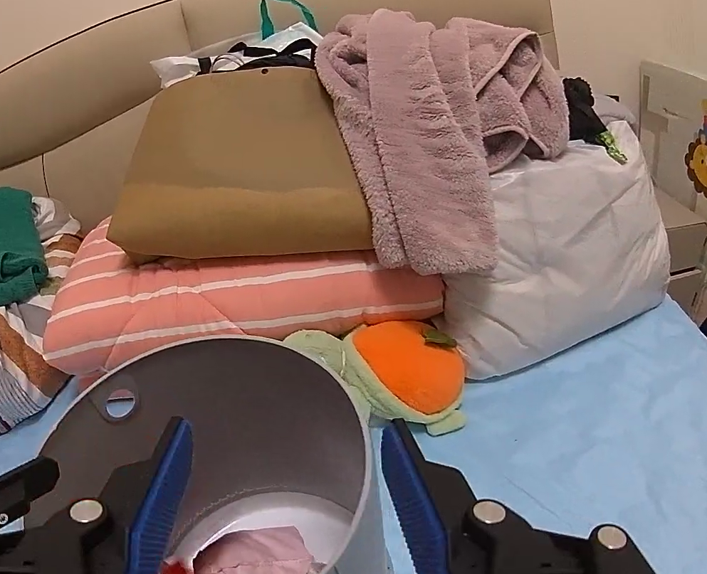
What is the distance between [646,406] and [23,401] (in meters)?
1.007

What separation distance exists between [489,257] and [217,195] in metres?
0.345

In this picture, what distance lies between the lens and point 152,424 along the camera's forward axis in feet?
1.052

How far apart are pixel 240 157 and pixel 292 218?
0.125m

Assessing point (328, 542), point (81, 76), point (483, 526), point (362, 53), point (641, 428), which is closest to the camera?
point (483, 526)

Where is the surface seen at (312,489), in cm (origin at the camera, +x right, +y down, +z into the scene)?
(-3.8, 21.0, 42.0)

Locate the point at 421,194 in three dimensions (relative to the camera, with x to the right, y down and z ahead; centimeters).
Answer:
(8.0, -10.7, 49.7)

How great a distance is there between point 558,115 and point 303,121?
1.198 feet

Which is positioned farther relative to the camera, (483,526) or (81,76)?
(81,76)

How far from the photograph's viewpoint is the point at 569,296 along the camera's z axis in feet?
1.874

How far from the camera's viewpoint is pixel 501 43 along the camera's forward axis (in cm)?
52.4

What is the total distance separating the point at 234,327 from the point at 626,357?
1.997 feet

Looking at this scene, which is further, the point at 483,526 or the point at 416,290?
the point at 416,290

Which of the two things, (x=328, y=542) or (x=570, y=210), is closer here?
(x=328, y=542)

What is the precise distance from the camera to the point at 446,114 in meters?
0.500

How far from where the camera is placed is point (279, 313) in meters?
0.568

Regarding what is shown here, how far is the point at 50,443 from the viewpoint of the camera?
0.230 metres

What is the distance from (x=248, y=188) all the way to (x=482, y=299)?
13.27 inches

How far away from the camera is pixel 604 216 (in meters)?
0.557

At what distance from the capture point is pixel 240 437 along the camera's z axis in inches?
14.68

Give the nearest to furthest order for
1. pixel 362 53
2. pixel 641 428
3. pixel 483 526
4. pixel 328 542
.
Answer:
pixel 483 526 < pixel 328 542 < pixel 641 428 < pixel 362 53

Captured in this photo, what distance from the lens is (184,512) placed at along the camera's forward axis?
40.0cm

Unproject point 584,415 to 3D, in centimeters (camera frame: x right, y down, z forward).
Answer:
(32.9, 16.9, 53.5)
